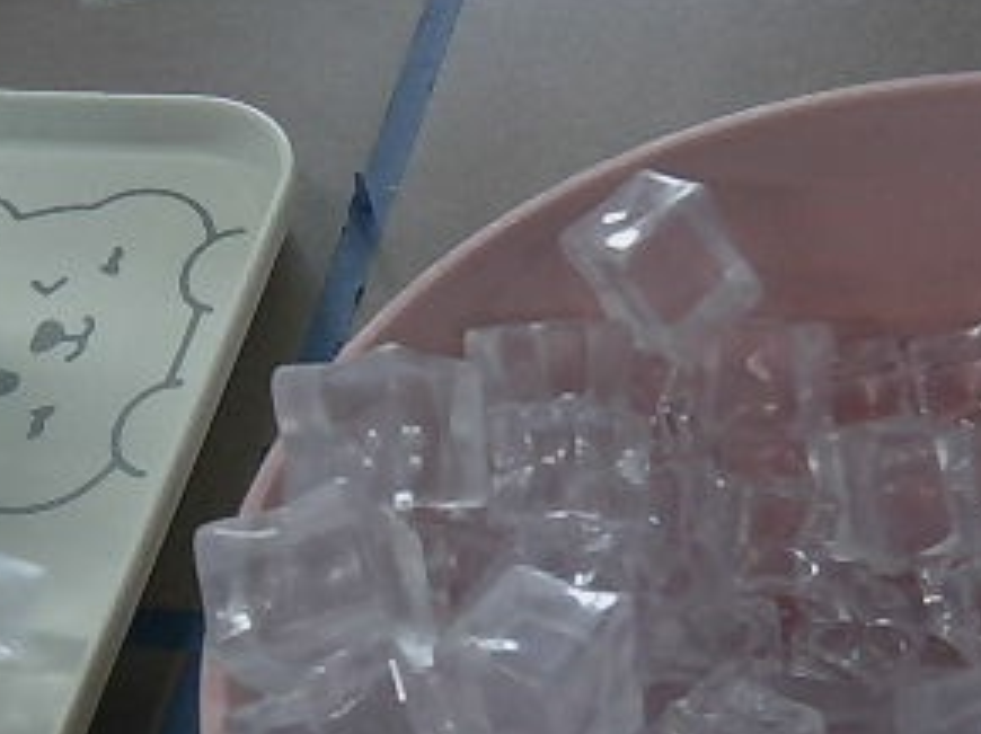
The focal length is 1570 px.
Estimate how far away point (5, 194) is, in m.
0.409
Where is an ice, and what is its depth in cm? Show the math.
Pixel: (312, 583)
Edges: (204, 606), (419, 564)
Apparent size = √((419 − 204)² + (606 − 564)²) = 219 px
Real size ≈ 2.9 cm
Distance = focal length × real size ÷ apparent size = 1570 × 2.9 ÷ 219 = 20.8 cm
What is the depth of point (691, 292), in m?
0.260
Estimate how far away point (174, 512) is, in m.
0.345
